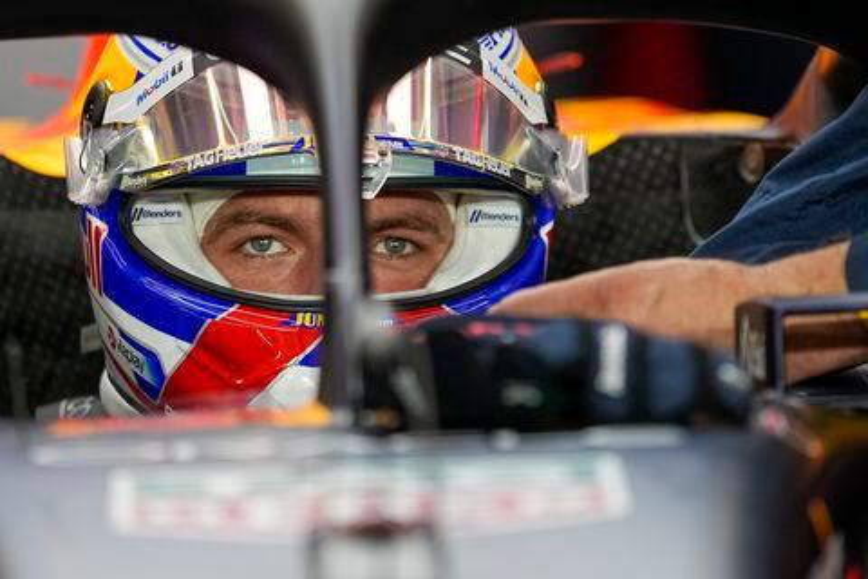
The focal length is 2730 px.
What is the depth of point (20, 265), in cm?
159.4
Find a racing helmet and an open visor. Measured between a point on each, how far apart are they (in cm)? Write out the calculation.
Racing helmet: pixel (257, 214), depth ≈ 147.7 cm
Open visor: pixel (270, 125), depth ≈ 144.9 cm
Offset across the image ≈ 4.7 cm
Depth offset = 147.7 − 144.9 = 2.8 cm
Total distance = √(offset across the image² + depth offset²) = √(4.7² + 2.8²) = 5.5 cm
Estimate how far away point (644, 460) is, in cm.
94.1
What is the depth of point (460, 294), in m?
1.473
